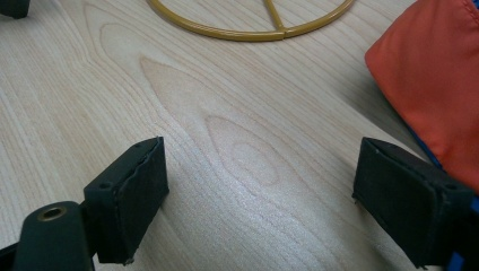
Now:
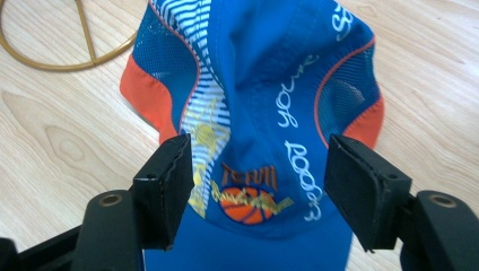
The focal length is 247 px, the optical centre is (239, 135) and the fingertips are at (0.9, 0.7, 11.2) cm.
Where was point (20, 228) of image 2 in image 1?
out of view
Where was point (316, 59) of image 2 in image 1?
out of view
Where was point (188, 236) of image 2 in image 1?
out of view
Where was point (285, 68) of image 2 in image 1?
out of view
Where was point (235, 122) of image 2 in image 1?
out of view
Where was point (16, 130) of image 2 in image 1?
[156, 114]
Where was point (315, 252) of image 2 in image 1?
out of view
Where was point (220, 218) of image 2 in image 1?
out of view
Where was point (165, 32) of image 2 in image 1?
out of view
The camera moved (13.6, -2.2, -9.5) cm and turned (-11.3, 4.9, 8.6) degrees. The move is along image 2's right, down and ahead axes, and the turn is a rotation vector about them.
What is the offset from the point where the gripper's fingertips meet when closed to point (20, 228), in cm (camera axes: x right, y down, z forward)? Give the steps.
Match in image 1: out of view, so can't triangulate
Estimated depth ≈ 18.3 cm
Right of the camera = (x - centre x) * depth / focal length = (20 - 239) * 18.3 / 247 = -16.2 cm
Down from the camera = (y - centre y) * depth / focal length = (228 - 135) * 18.3 / 247 = 6.9 cm
From the fingertips = (right, down, depth) - fingertips = (-16.2, 6.9, 18.3) - (0.9, 0.7, 11.2) = (-17.1, 6.2, 7.1) cm
Between the fingers? no
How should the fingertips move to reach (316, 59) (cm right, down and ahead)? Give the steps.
Match in image 1: out of view, so can't triangulate
Estimated depth ≈ 12.9 cm
Right of the camera = (x - centre x) * depth / focal length = (316 - 239) * 12.9 / 247 = 4.0 cm
Down from the camera = (y - centre y) * depth / focal length = (59 - 135) * 12.9 / 247 = -4.0 cm
From the fingertips = (right, down, depth) - fingertips = (4.0, -4.0, 12.9) - (0.9, 0.7, 11.2) = (3.1, -4.7, 1.7) cm
Between the fingers? no
